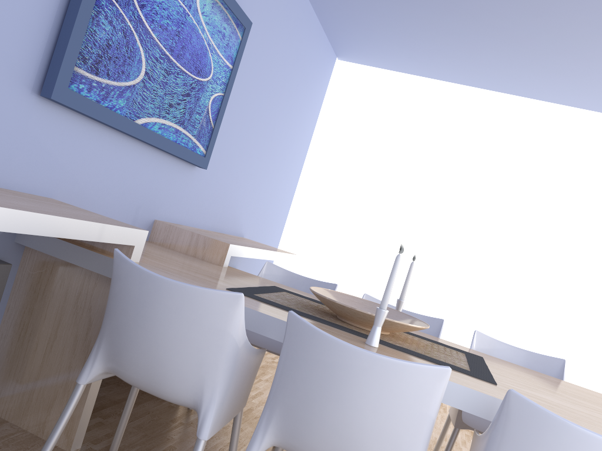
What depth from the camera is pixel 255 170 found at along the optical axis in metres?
3.88

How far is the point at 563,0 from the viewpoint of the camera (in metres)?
2.95

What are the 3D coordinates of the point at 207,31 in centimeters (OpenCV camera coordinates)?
(-47, -99, 264)

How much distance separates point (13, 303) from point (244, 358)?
3.38 ft

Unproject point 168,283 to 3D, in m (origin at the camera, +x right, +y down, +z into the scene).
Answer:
(-0.37, 0.16, 1.44)

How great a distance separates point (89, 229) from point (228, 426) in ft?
4.47

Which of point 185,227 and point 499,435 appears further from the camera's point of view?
point 185,227

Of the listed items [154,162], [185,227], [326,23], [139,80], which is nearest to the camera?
[139,80]

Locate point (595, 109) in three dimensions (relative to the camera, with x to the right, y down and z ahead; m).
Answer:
(2.43, -0.96, 4.30)

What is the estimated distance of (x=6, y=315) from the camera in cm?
201

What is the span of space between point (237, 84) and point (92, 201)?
1.33m

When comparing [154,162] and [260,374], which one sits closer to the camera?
[154,162]

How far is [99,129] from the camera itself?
7.25 feet

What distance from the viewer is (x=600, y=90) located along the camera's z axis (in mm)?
3930

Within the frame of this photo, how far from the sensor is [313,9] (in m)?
4.04

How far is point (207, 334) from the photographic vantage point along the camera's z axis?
4.75 feet

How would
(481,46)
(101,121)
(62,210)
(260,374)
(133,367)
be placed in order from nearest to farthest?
(133,367) → (62,210) → (101,121) → (260,374) → (481,46)

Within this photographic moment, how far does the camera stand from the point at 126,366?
153cm

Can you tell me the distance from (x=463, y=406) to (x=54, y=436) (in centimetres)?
120

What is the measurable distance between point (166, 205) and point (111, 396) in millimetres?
1017

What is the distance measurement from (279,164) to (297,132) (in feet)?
1.23

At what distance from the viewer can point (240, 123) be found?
3437mm
